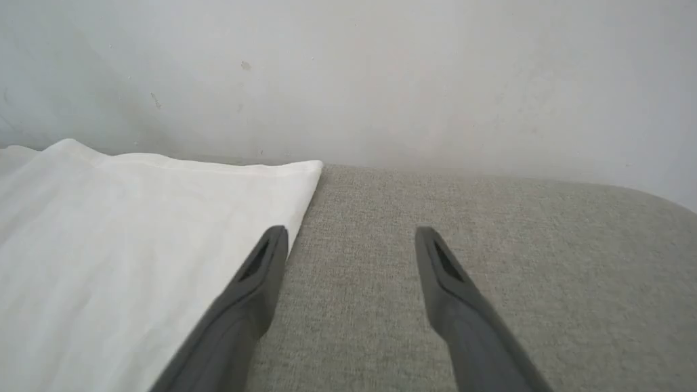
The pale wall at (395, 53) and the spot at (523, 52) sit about 11.9 cm from each other.
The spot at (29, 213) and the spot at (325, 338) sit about 22.5 cm from each other.
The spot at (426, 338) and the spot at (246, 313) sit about 11.3 cm from each other.
